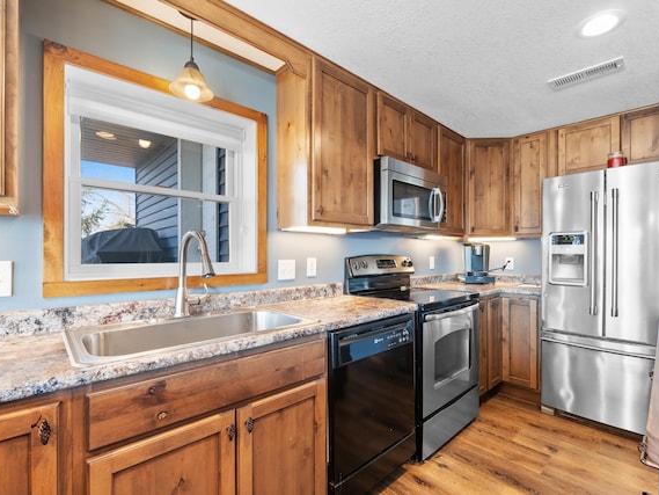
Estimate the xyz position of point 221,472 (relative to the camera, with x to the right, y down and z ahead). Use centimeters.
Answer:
(-35, 74, 110)

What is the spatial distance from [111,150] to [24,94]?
34cm

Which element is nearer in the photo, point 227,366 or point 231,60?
point 227,366

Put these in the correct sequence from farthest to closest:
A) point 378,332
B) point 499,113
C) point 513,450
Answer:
point 499,113, point 513,450, point 378,332

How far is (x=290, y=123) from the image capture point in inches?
76.2

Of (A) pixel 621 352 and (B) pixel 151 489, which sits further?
(A) pixel 621 352

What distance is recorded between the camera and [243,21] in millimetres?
1572

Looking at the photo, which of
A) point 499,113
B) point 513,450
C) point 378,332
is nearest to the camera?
point 378,332

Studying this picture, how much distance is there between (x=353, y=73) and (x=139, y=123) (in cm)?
126

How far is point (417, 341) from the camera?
1.90 meters

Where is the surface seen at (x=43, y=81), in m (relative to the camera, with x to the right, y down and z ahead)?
(-1.10, -0.64, 1.32)

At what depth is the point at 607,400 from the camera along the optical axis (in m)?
2.21

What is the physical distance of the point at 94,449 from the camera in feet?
2.94

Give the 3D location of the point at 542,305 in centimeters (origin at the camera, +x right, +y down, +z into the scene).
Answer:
(165, 45, 251)

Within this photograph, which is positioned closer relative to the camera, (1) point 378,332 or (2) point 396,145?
(1) point 378,332

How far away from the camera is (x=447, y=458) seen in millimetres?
1979

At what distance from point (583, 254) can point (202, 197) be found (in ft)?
8.41

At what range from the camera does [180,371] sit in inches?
40.4

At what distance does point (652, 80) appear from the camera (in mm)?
2065

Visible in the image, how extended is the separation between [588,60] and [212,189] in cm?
230

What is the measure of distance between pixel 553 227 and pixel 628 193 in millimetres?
481

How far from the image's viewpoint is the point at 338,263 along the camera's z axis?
2333mm

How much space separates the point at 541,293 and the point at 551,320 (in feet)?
0.69
